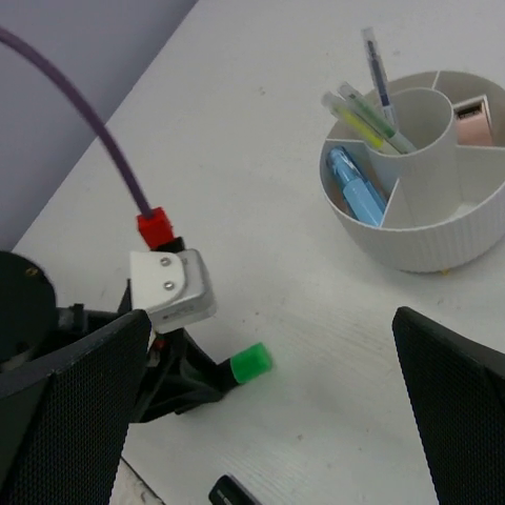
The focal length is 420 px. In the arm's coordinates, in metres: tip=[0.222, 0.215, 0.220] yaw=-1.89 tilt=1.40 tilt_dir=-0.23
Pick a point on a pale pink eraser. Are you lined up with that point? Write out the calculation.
Pale pink eraser: pixel (471, 121)
Where the gripper would land if lowered straight down: (400, 403)
Gap right in the picture ≈ 0.095 m
Gap up in the picture ≈ 0.176 m
Picture right, in the arm's axes = (cos(yaw), sin(yaw)) = (cos(-1.89), sin(-1.89)) = (-0.314, -0.949)
Picture up, in the arm's axes = (-sin(yaw), cos(yaw)) = (0.949, -0.314)
Move = gap right × picture right + gap up × picture up = 0.095 × (-0.314, -0.949) + 0.176 × (0.949, -0.314) = (0.137, -0.145) m
Goal = tip + move = (0.222, 0.215) + (0.137, -0.145) = (0.359, 0.070) m
Length of the move = √(0.137² + (-0.145)²) = 0.199 m
Lined up (within 0.02 m)? 0.199 ≥ 0.02, so no
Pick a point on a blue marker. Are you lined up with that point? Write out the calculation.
Blue marker: pixel (355, 184)
Where the gripper would land if lowered straight down: (400, 403)
Gap right in the picture ≈ 0.003 m
Gap up in the picture ≈ 0.153 m
Picture right, in the arm's axes = (cos(yaw), sin(yaw)) = (cos(-1.89), sin(-1.89)) = (-0.314, -0.949)
Picture up, in the arm's axes = (-sin(yaw), cos(yaw)) = (0.949, -0.314)
Move = gap right × picture right + gap up × picture up = 0.003 × (-0.314, -0.949) + 0.153 × (0.949, -0.314) = (0.144, -0.051) m
Goal = tip + move = (0.222, 0.215) + (0.144, -0.051) = (0.366, 0.164) m
Length of the move = √(0.144² + (-0.051)²) = 0.153 m
Lined up (within 0.02 m)? 0.153 ≥ 0.02, so no
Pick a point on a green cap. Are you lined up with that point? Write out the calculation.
Green cap: pixel (249, 361)
Where the gripper would land if lowered straight down: (400, 403)
Gap right in the picture ≈ -0.122 m
Gap up in the picture ≈ 0.042 m
Picture right, in the arm's axes = (cos(yaw), sin(yaw)) = (cos(-1.89), sin(-1.89)) = (-0.314, -0.949)
Picture up, in the arm's axes = (-sin(yaw), cos(yaw)) = (0.949, -0.314)
Move = gap right × picture right + gap up × picture up = -0.122 × (-0.314, -0.949) + 0.042 × (0.949, -0.314) = (0.078, 0.103) m
Goal = tip + move = (0.222, 0.215) + (0.078, 0.103) = (0.300, 0.318) m
Length of the move = √(0.078² + 0.103²) = 0.129 m
Lined up (within 0.02 m)? 0.129 ≥ 0.02, so no
